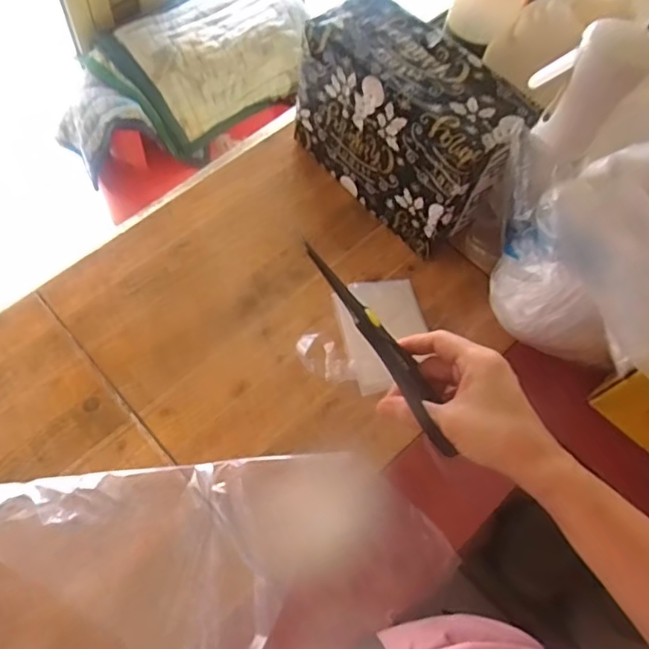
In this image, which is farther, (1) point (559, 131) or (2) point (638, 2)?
(2) point (638, 2)

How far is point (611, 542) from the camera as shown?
0.396m

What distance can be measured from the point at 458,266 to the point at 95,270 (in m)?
0.413

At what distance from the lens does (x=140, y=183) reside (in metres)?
1.221

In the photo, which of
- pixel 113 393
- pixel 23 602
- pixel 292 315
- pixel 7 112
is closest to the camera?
pixel 23 602

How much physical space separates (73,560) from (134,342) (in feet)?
0.732

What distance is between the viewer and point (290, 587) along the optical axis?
514mm

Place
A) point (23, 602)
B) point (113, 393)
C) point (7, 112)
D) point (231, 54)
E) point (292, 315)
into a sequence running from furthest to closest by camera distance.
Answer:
1. point (7, 112)
2. point (231, 54)
3. point (292, 315)
4. point (113, 393)
5. point (23, 602)

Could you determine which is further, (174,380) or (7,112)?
(7,112)

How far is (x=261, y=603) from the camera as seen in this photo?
48.8cm

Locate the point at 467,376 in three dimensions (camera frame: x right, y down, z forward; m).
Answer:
(0.099, 0.038, 0.429)

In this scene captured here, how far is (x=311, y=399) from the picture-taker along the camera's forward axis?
600 mm

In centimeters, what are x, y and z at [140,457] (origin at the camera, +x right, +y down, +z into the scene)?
(-18.2, 13.1, 55.0)

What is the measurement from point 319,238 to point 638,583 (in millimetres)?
442

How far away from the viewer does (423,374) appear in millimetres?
472

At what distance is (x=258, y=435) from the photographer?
58.0 cm

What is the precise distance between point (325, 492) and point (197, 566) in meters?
0.135

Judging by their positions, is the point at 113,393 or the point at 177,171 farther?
the point at 177,171

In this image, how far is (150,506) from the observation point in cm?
52.3

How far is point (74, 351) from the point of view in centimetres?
59.1

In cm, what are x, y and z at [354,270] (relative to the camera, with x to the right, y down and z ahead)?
(3.0, -6.1, 67.6)

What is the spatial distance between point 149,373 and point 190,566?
0.197 metres

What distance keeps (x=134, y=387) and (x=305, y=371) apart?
18.0cm
